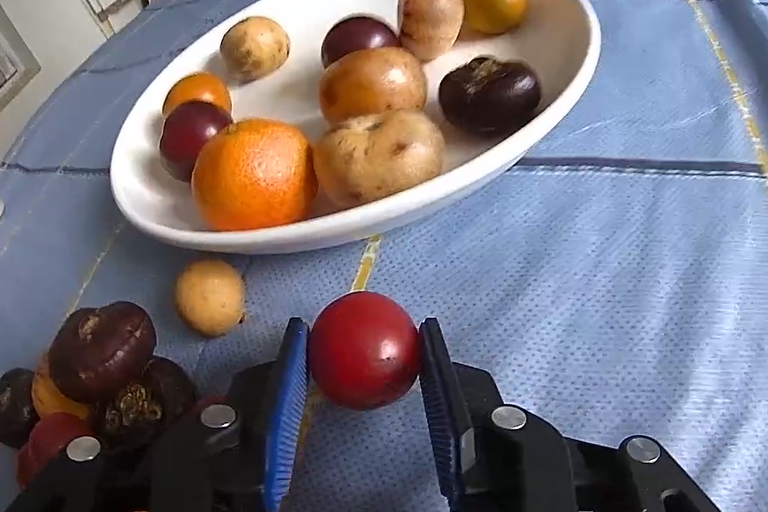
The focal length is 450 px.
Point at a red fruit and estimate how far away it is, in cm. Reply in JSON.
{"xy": [364, 341], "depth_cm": 11.2}
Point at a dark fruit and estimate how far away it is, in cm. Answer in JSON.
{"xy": [491, 95], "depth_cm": 16.2}
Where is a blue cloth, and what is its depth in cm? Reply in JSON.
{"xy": [712, 265], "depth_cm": 11.8}
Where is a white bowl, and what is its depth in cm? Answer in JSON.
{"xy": [556, 39], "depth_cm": 19.3}
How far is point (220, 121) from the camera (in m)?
0.20
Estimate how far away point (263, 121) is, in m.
0.16
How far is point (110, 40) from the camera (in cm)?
56.7
